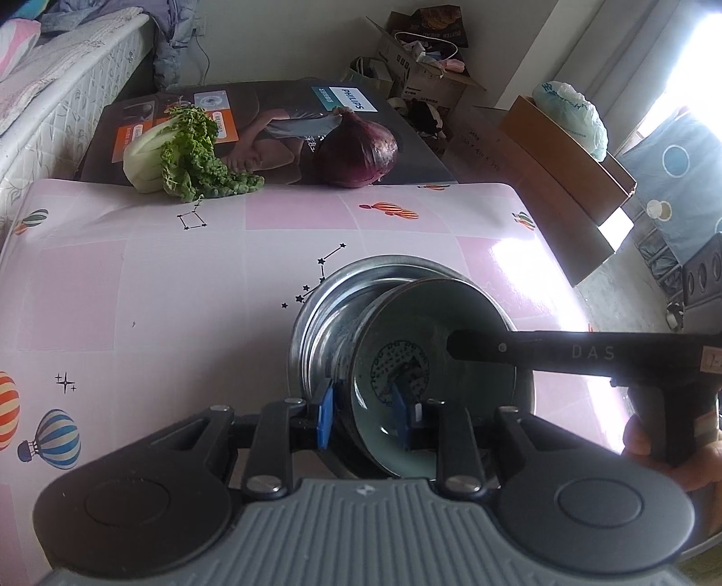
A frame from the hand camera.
The spot at pixel <190, 226> sits 256 mm from the camera.
In this image, the depth of the spot at pixel <499, 375> is roughly 183 mm.
Between the spot at pixel <324, 325> and the spot at pixel <125, 157>, the nearer to the camera turns out to be the spot at pixel <324, 325>.
In this photo, of the spot at pixel <533, 173> and the spot at pixel <224, 293>, the more distant one is the spot at pixel <533, 173>.
A straight line from the spot at pixel <324, 325> to the spot at pixel <104, 266> would be 196 mm long.
